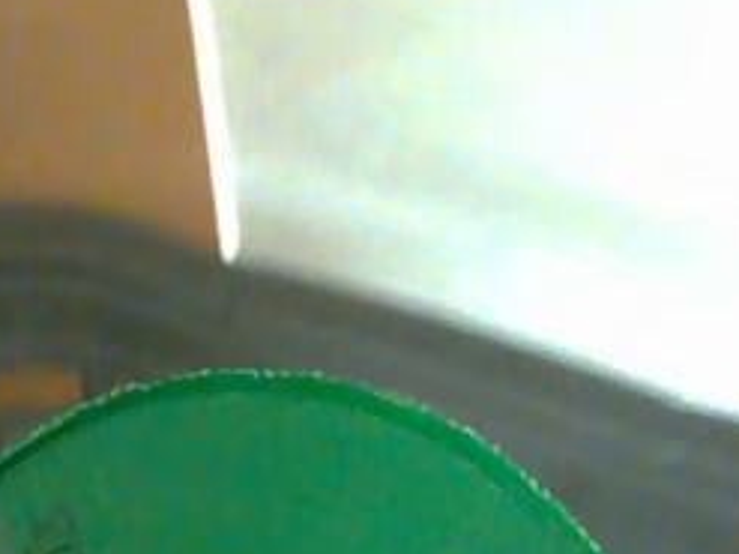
Question: For the spot at pixel (737, 73) and the spot at pixel (674, 420), which is farther from the camera?
Answer: The spot at pixel (737, 73)

Question: Between the spot at pixel (716, 450) and the spot at pixel (689, 67), which is nearer the lens?
Answer: The spot at pixel (716, 450)

Question: The spot at pixel (498, 262) closer than the spot at pixel (656, 408)? Answer yes or no.
Answer: No

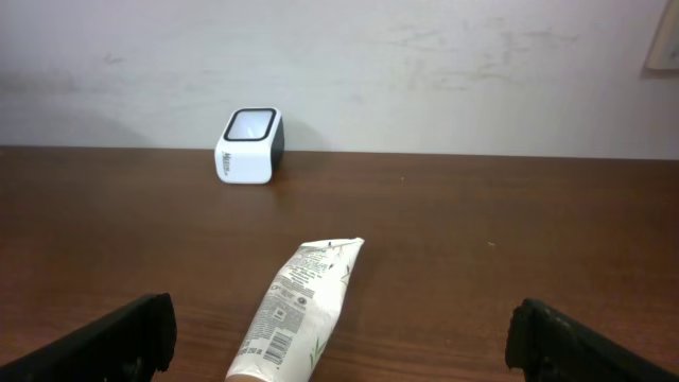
Question: For the spot at pixel (650, 222) and the spot at pixel (540, 52), which is farther from the camera?
Answer: The spot at pixel (540, 52)

Question: Between the spot at pixel (654, 273) and the spot at pixel (552, 139), which is nearer the lens?
Answer: The spot at pixel (654, 273)

Question: The spot at pixel (384, 287) closer than the spot at pixel (237, 153)? Answer yes or no.
Answer: Yes

